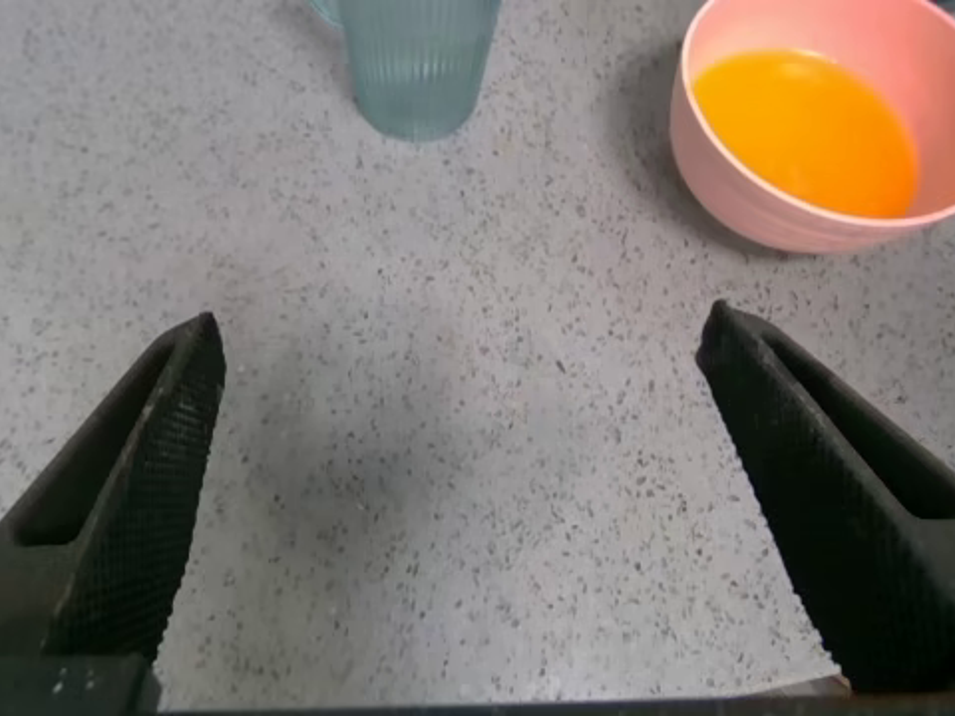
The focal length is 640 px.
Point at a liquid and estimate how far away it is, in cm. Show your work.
Position in the image: (806, 126)
Edge pixels: (711, 66), (914, 192)
Apparent size = sqrt((914 - 711)^2 + (192 - 66)^2) = 239 px
Physical size: about 11.8 cm
Depth = focal length * physical size / apparent size = 640 * 11.8 / 239 = 31.6 cm
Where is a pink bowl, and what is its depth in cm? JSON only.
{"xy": [908, 48], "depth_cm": 31.3}
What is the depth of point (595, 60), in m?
0.383
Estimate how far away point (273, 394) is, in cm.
30.8
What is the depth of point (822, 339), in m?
0.322
